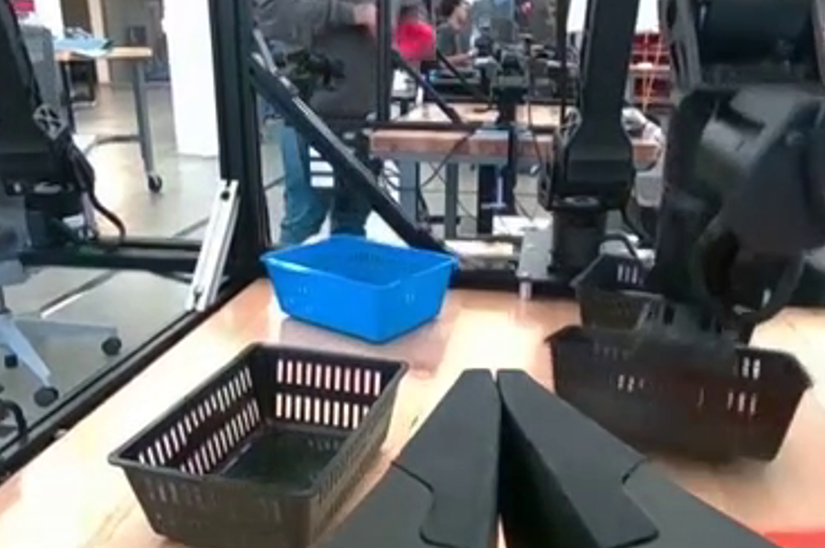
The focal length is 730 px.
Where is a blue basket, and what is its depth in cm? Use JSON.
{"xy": [358, 286], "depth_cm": 63.5}
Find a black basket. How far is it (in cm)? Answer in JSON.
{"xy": [297, 407], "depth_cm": 51.0}
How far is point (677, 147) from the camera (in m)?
0.41
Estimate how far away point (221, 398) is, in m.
0.46
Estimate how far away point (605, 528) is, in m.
0.06
